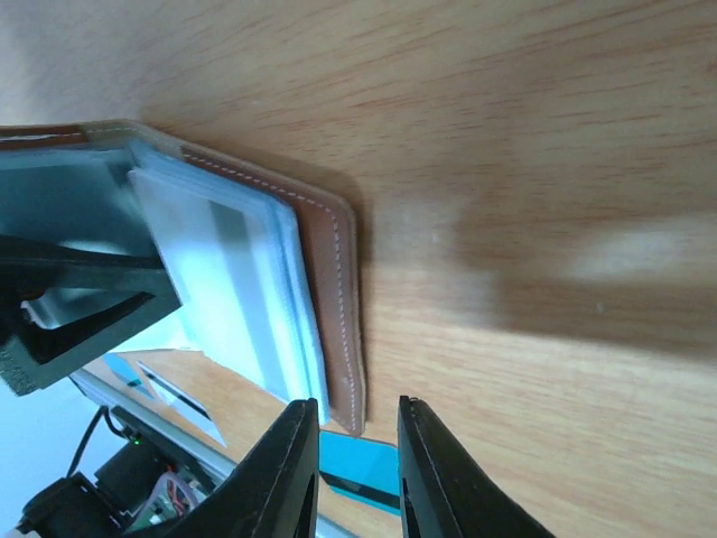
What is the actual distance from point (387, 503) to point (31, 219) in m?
0.183

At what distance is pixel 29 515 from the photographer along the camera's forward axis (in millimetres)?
413

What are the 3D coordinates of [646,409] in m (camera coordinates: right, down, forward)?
(0.058, 0.029, 0.087)

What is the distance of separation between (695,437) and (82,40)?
0.603ft

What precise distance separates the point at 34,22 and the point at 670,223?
0.183m

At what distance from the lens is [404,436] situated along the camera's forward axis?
0.081 metres

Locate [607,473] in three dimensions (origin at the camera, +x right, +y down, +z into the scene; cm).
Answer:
(6.0, 5.0, 10.4)

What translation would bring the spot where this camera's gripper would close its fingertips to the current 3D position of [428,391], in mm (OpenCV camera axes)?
(21, 3, 34)

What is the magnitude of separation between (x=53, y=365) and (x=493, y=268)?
157 millimetres

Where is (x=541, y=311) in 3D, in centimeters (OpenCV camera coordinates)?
(3.7, 0.9, 8.8)

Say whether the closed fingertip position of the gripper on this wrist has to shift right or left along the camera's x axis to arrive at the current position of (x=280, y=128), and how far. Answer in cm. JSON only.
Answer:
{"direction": "left", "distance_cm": 1.8}

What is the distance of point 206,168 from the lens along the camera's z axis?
0.122 meters

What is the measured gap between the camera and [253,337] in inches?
5.83

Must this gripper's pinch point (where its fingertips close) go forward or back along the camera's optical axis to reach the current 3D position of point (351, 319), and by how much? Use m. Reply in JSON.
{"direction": "forward", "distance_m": 0.027}

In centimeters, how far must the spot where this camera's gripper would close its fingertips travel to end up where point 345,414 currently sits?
6.5

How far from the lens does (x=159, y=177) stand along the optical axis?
0.414ft

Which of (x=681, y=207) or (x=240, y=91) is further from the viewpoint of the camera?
(x=240, y=91)

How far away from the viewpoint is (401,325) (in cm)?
11.8

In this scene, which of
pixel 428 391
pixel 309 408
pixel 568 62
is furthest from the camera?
pixel 428 391

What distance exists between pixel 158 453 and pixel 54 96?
0.444 m

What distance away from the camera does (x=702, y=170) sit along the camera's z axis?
0.059m

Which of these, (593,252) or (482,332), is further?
(482,332)

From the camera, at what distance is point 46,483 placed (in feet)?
2.300

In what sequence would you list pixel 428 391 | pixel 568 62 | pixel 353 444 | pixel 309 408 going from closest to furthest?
1. pixel 568 62
2. pixel 309 408
3. pixel 428 391
4. pixel 353 444

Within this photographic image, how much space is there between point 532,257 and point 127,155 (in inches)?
4.80

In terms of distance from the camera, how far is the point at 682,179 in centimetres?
6.1

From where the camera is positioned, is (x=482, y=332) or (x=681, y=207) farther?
(x=482, y=332)
